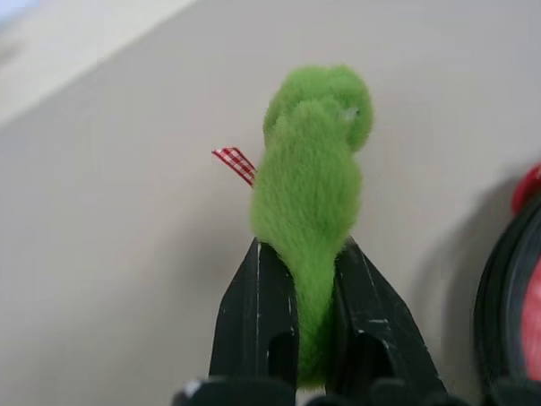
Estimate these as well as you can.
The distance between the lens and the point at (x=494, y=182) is 15.3 cm.
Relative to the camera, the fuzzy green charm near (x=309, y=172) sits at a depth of 7.3 cm.
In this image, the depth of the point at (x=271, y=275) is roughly 6.9 cm.
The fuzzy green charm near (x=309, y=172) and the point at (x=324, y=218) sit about 1.0 cm from each other.
